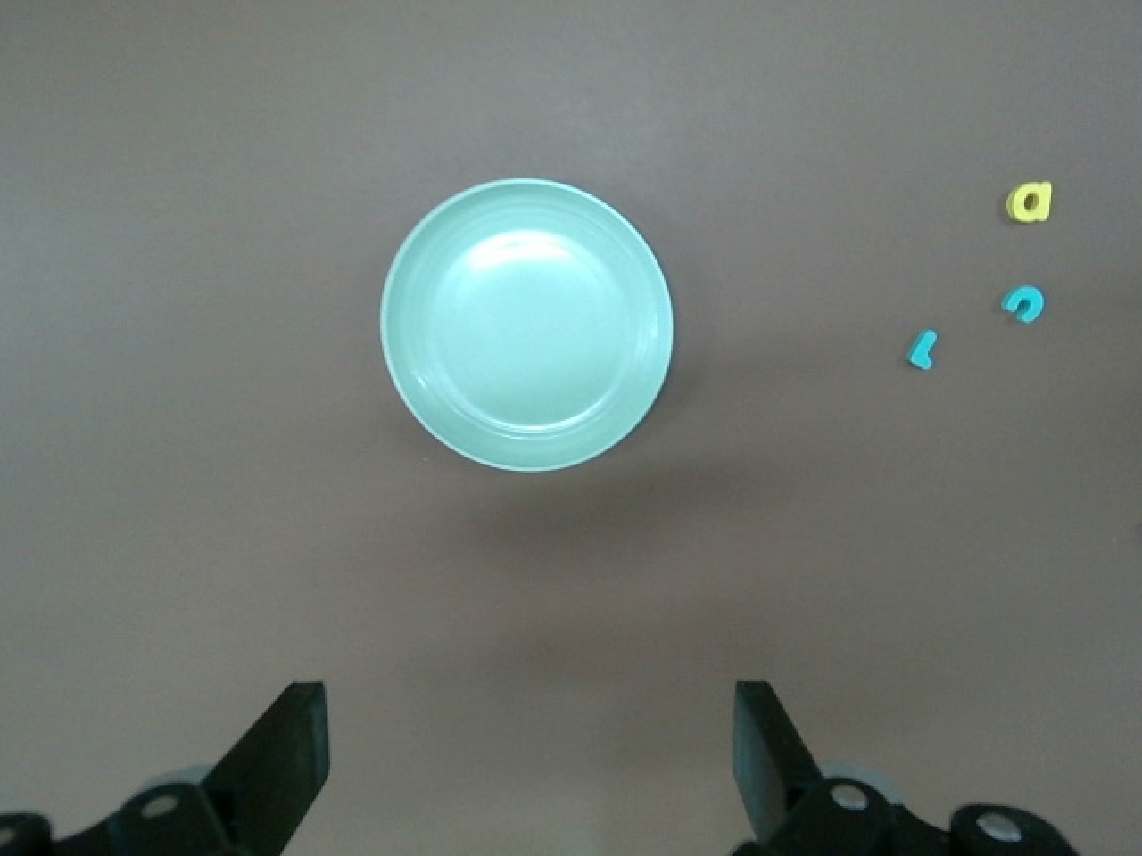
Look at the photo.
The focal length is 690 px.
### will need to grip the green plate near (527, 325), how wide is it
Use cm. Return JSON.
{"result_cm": 19.8}

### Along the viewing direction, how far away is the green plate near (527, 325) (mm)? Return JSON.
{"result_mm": 481}

